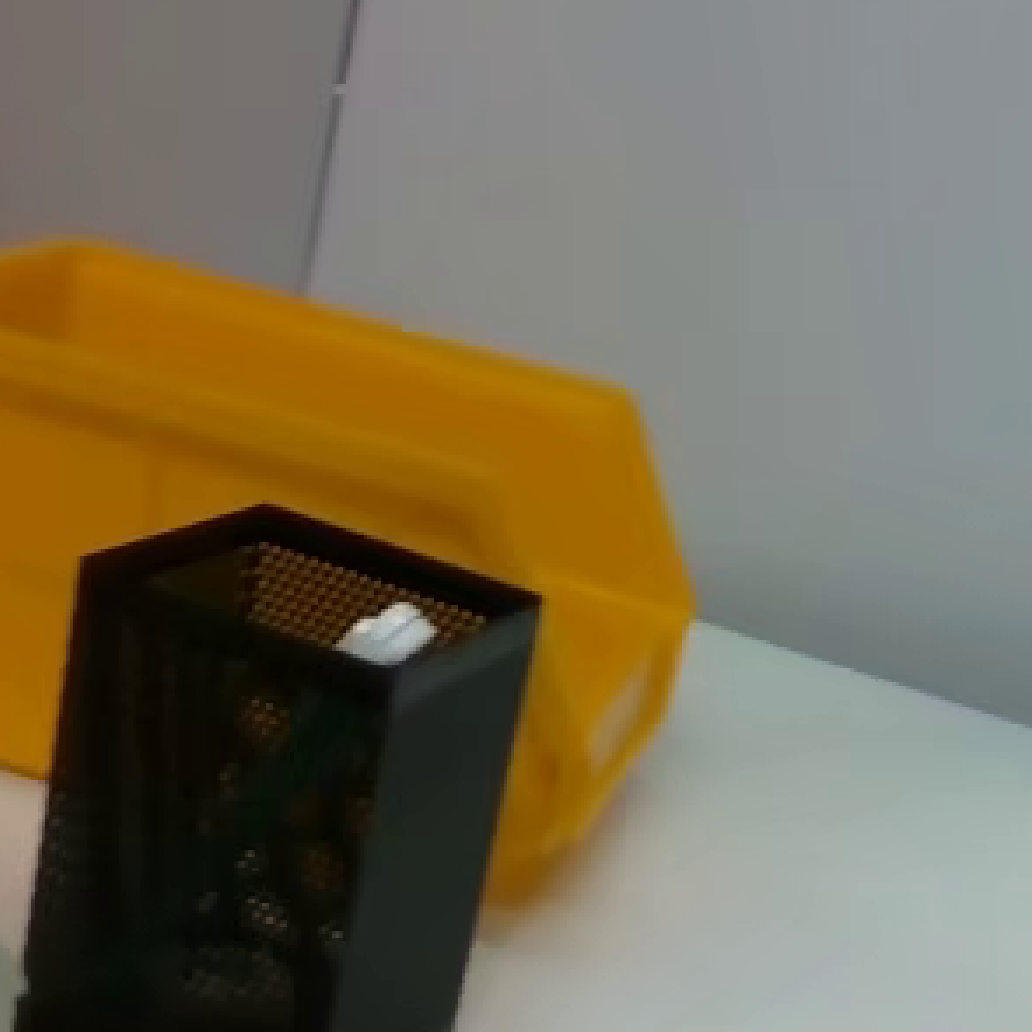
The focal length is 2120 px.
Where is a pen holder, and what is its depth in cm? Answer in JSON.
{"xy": [271, 813], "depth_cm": 40.9}
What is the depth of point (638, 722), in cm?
60.9
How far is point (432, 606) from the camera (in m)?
0.465
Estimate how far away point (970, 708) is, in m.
0.813
